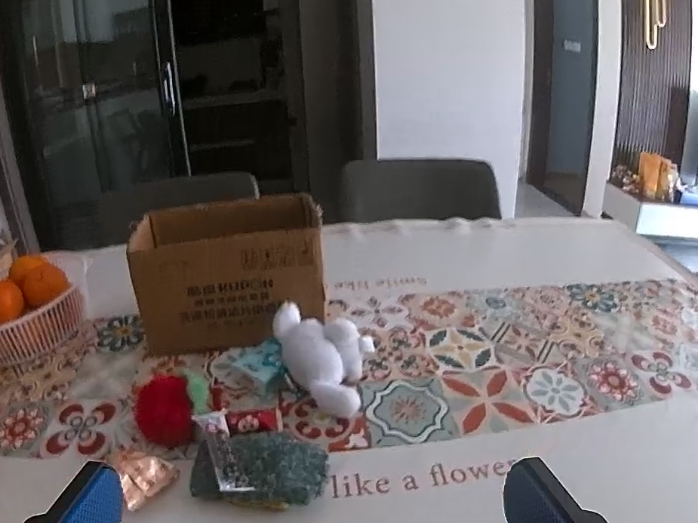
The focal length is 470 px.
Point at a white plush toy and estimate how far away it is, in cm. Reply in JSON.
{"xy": [324, 356], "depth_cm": 48.6}
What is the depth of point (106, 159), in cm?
169.1
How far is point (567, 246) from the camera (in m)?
0.81
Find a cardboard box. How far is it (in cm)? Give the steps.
Pixel: (210, 271)
Edges: (133, 286), (322, 262)
Size in the image = sqrt((322 - 133)^2 + (286 - 262)^2) = 191 px
Actual size ≈ 22.7 cm
Distance from the camera = focal length * actual size / size in the image = 470 * 22.7 / 191 = 55.9 cm
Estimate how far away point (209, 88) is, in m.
3.20
